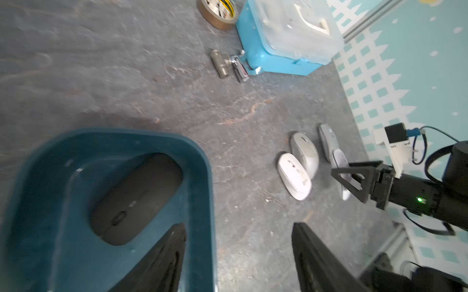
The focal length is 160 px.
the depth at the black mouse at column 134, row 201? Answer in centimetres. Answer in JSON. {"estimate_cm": 19.4}
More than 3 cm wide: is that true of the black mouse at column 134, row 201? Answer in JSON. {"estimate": true}
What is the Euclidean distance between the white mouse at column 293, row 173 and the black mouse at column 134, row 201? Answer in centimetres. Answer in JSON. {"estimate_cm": 28.5}
